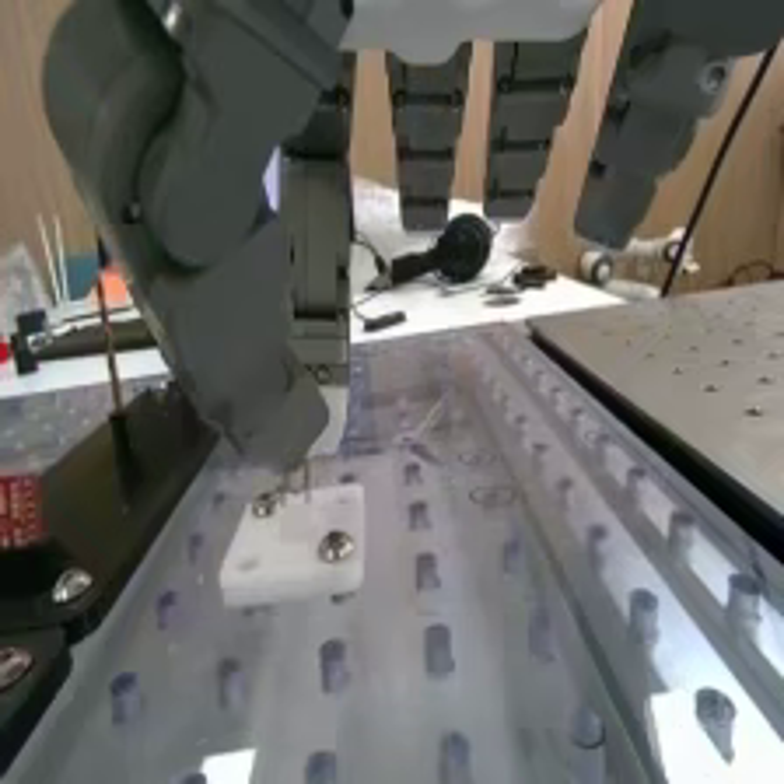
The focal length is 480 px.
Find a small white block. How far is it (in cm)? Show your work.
Position in the image: (264, 565)
Edge pixels: (231, 539), (360, 528)
Span in pixels = sqrt((360 - 231)^2 + (539 - 528)^2) = 129 px
Actual span ≈ 3.9 cm
Distance from the camera = focal length * actual span / span in pixels = 480 * 3.9 / 129 = 14.5 cm
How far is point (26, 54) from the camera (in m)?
2.447
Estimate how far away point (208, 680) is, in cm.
11.1
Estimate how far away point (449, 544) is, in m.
0.144
